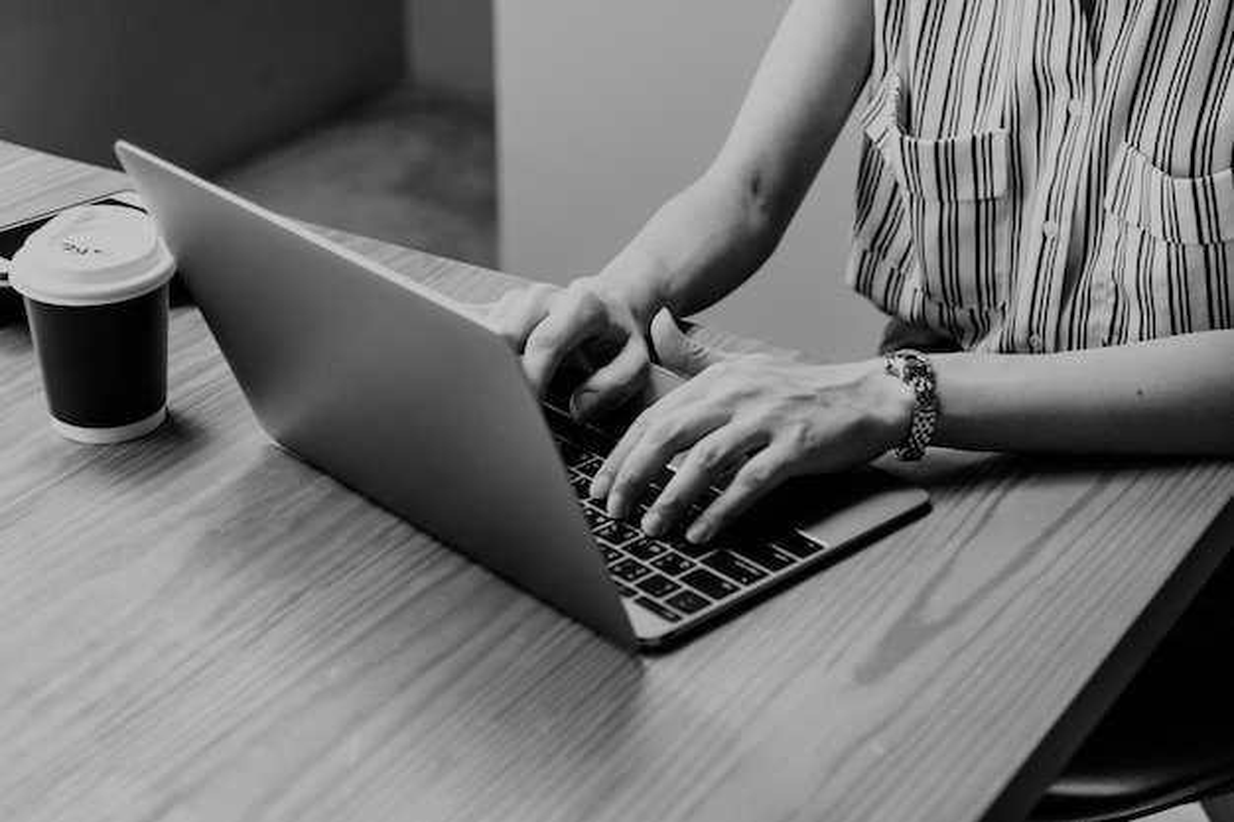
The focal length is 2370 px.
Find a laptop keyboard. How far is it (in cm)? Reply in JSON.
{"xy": [673, 554], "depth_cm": 95.6}
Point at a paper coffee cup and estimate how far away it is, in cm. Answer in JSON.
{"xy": [99, 320], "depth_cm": 101.3}
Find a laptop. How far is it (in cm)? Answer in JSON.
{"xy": [472, 426], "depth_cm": 89.4}
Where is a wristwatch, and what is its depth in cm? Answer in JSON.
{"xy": [921, 399], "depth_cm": 104.2}
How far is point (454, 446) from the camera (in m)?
0.917
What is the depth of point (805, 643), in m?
0.907
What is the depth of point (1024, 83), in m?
1.223
